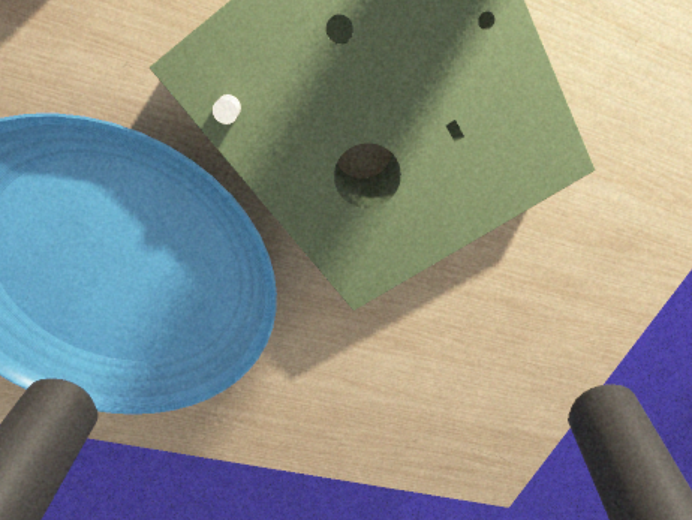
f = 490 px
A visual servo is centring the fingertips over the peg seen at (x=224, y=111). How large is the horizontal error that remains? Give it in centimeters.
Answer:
6
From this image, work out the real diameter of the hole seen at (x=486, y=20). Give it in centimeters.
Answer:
1
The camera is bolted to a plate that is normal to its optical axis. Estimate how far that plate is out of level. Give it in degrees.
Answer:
29
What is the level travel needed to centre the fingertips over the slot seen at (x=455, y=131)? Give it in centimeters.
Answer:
7
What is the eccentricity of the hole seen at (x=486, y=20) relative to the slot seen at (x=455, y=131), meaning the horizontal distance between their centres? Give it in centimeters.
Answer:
6
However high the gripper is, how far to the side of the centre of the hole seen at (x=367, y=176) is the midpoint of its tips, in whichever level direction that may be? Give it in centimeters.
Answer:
3
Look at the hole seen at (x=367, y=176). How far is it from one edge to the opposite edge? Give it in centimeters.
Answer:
4
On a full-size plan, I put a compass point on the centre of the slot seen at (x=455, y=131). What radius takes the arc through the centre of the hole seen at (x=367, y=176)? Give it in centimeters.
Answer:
6
